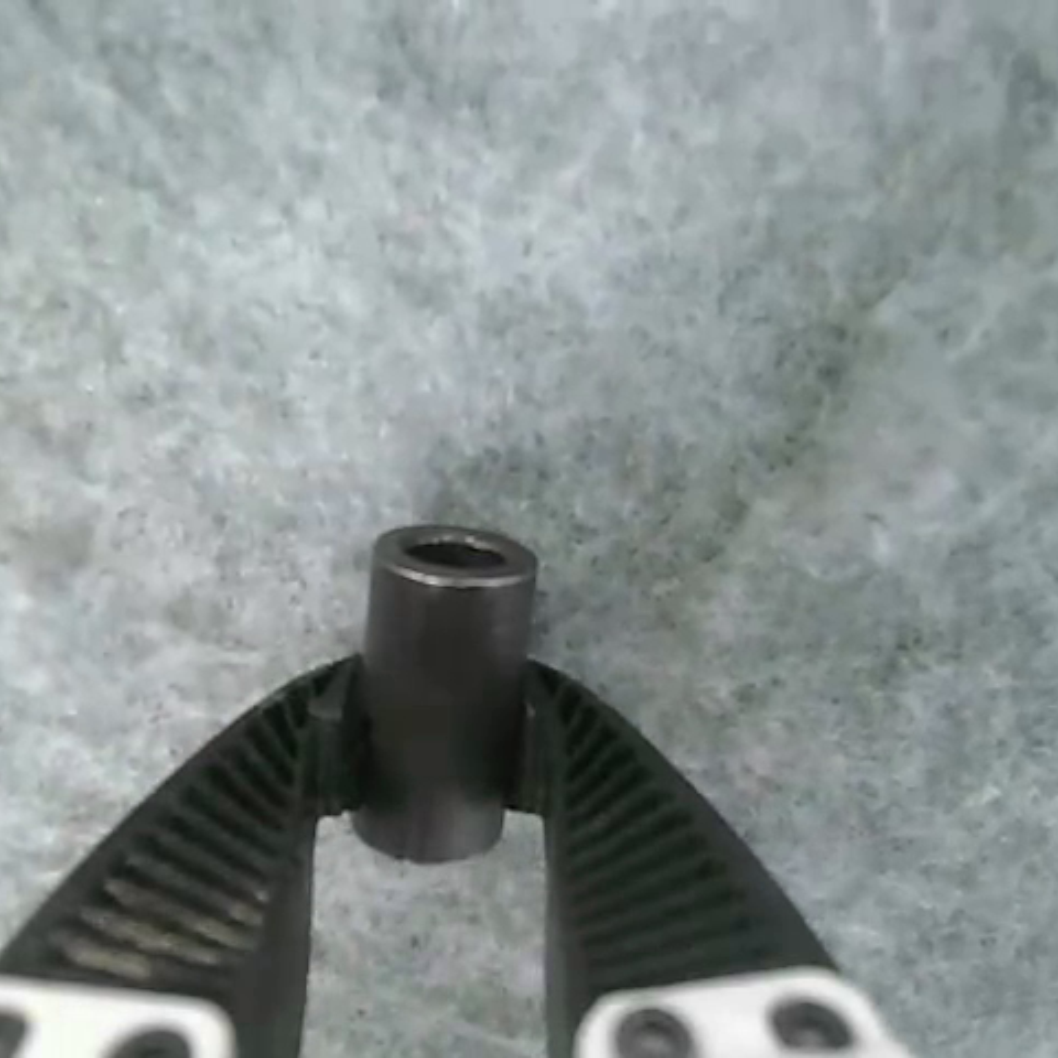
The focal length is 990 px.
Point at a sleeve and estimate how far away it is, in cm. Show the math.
Position in the image: (450, 629)
Edge pixels: (426, 863), (457, 527)
Size in the image = √((457 − 426)² + (863 − 527)²) = 337 px
Physical size ≈ 3.9 cm
Depth = focal length × physical size / size in the image = 990 × 3.9 / 337 = 11.5 cm
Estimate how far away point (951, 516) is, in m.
0.127
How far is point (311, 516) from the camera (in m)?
0.126
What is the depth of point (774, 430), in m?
0.124
